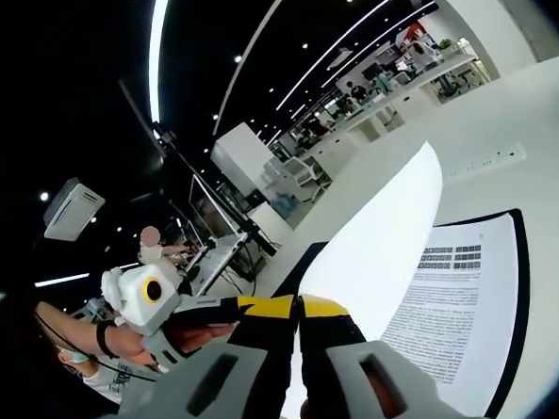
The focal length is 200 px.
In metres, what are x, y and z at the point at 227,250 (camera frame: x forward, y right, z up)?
(0.598, -0.162, -0.128)

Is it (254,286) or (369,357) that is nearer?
(369,357)

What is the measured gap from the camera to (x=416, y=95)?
57.19 inches

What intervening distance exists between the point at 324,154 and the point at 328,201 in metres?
2.282

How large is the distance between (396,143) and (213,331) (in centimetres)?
79.9

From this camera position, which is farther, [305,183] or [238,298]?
[305,183]

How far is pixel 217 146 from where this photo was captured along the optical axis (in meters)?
4.577

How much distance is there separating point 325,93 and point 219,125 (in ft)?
10.337

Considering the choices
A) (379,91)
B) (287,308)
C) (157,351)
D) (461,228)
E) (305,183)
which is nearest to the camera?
(287,308)

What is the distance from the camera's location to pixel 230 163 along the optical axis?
4.636 m

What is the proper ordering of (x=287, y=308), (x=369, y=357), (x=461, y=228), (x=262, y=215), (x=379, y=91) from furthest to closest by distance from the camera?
(x=379, y=91) > (x=262, y=215) > (x=461, y=228) > (x=287, y=308) > (x=369, y=357)

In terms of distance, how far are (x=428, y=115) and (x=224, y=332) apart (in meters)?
0.968

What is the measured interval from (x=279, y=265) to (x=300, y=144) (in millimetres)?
4999

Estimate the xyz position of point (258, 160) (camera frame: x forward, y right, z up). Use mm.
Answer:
(4711, -509, 1185)

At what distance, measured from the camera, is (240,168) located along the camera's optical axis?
4.524 meters

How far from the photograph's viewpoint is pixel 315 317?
82 millimetres

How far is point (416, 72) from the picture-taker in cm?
277.3

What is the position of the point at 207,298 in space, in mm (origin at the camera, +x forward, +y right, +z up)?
(229, -95, -114)

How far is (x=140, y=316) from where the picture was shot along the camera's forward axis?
14.5 centimetres

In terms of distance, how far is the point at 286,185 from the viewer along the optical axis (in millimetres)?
3993

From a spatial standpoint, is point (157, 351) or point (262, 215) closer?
point (157, 351)

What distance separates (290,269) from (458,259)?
40.5cm

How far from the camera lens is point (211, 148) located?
4836 mm
